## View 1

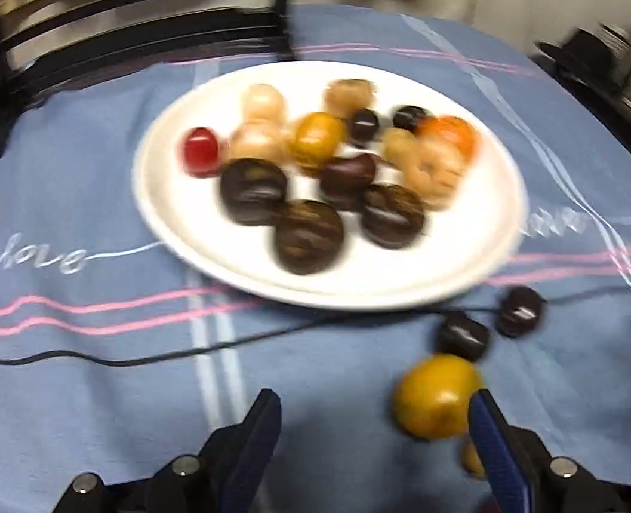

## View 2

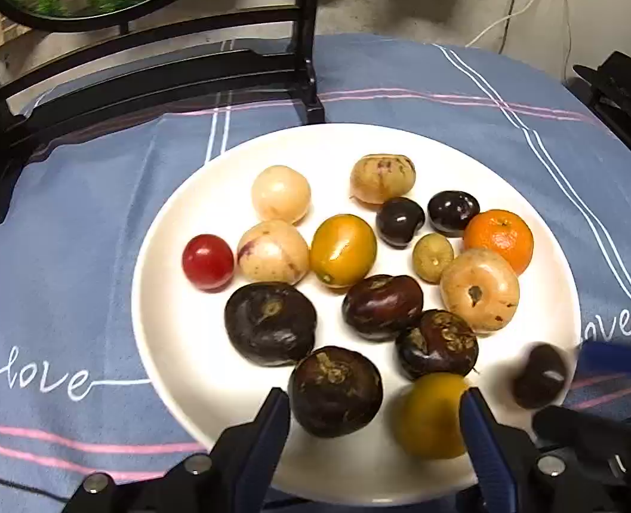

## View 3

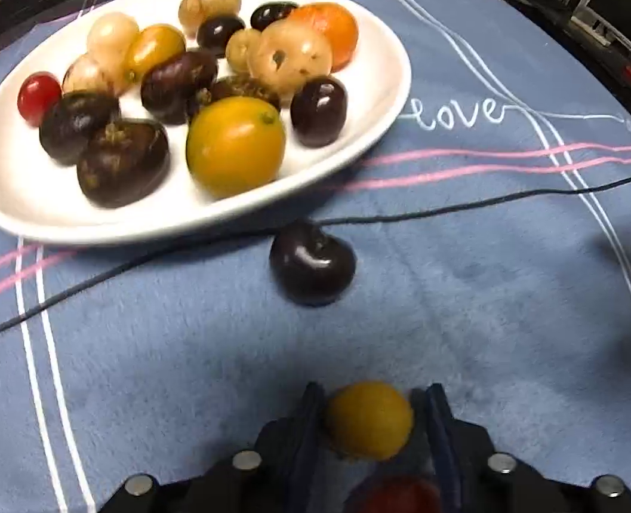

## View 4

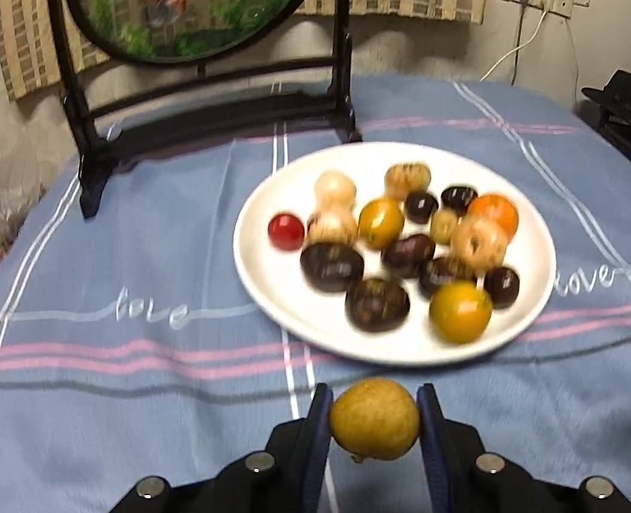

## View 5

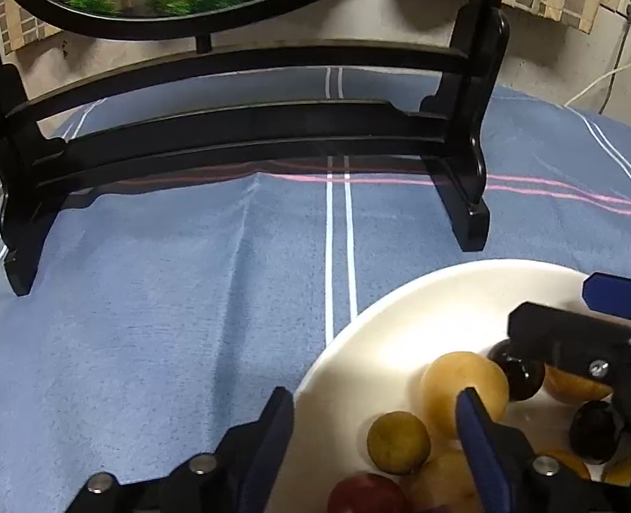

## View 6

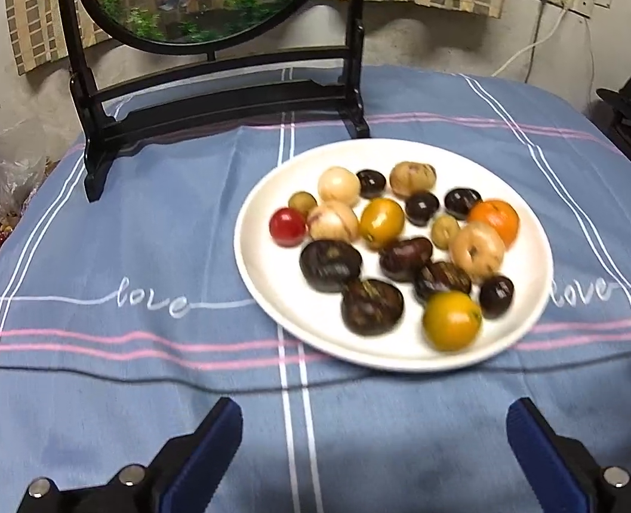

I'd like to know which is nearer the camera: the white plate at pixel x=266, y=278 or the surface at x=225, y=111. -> the white plate at pixel x=266, y=278
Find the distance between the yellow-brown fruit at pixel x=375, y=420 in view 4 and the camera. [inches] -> about 3.9 inches
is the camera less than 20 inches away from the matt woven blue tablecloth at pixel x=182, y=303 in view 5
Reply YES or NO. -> YES
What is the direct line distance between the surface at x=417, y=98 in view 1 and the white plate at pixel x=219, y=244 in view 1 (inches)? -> about 8.5 inches
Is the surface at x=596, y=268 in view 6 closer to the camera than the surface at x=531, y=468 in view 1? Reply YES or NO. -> NO
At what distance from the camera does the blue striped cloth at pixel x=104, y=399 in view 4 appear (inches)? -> about 8.5 inches
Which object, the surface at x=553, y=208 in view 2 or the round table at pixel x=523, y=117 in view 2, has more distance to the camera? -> the round table at pixel x=523, y=117 in view 2
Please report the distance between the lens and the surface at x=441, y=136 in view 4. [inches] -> about 17.1 inches
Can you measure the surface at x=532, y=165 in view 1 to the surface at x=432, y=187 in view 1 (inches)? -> about 5.8 inches
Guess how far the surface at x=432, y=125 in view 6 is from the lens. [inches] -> about 17.4 inches
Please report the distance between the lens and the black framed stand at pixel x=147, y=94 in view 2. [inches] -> about 12.4 inches
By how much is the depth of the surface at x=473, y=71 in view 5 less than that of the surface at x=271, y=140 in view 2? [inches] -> 2.3 inches
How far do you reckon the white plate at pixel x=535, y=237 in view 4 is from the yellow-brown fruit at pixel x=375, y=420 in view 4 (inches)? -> about 9.7 inches
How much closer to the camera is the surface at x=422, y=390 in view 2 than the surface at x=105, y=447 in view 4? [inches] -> 2.0 inches
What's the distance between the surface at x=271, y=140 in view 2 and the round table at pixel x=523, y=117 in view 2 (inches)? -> about 11.4 inches
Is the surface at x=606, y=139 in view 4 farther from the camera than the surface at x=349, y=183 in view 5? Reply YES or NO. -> YES
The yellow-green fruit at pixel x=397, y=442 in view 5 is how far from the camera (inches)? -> about 4.7 inches
